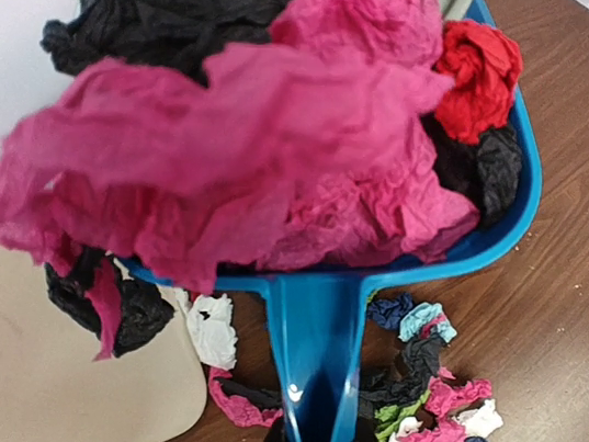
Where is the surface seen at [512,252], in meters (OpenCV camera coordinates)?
(0.210, 0.029, 0.312)

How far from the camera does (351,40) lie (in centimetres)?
6.1

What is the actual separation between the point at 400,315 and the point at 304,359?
0.24m

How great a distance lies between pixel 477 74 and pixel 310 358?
0.07 meters

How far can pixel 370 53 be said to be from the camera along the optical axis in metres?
0.06

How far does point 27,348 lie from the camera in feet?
0.89

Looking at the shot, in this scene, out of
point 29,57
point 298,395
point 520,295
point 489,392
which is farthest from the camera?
point 29,57

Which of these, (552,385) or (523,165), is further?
(552,385)

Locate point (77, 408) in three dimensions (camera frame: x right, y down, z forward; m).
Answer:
(-0.186, 0.154, 0.247)

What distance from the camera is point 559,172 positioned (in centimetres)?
32.9

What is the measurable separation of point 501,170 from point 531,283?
0.29 meters

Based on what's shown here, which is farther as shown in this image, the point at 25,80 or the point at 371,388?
the point at 25,80

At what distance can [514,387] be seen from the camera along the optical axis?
0.869 feet

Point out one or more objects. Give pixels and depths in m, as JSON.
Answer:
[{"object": "table", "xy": [570, 298], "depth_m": 0.280}]

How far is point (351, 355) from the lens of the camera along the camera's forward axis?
0.08m

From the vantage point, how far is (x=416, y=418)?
0.28 m

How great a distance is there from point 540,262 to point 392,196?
1.003 feet

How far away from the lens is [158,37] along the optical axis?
0.07 m
